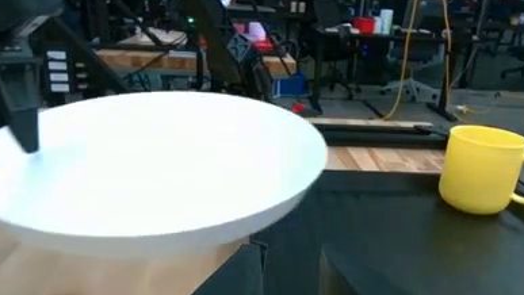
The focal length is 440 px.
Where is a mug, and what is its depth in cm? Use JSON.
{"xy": [486, 149], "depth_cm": 49.7}
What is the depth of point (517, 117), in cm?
379.9
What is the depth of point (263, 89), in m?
0.702
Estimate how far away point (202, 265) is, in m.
0.403
